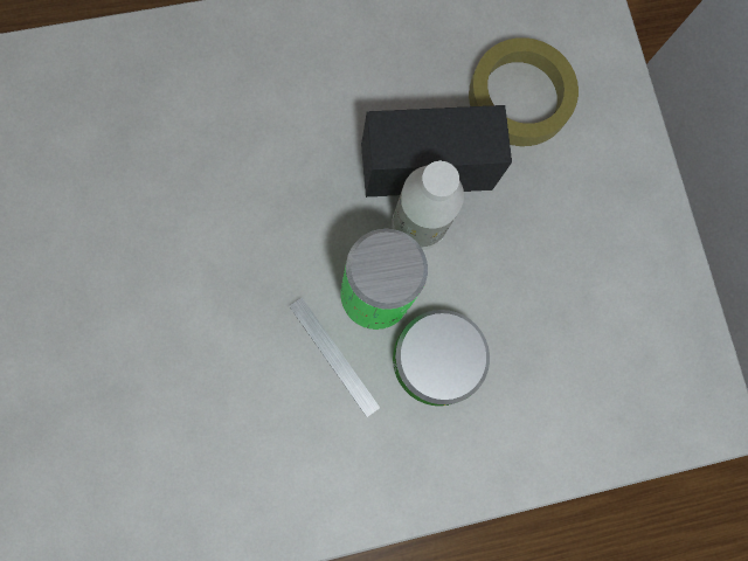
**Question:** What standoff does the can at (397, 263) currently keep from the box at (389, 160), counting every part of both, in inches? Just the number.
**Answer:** 2.5

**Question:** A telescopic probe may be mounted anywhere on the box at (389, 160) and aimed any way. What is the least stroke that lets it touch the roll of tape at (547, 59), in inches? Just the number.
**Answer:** 0.2

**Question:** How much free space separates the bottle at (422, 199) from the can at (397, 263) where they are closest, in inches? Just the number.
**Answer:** 0.9

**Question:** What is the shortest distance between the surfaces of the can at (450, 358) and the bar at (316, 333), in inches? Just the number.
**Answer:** 1.1

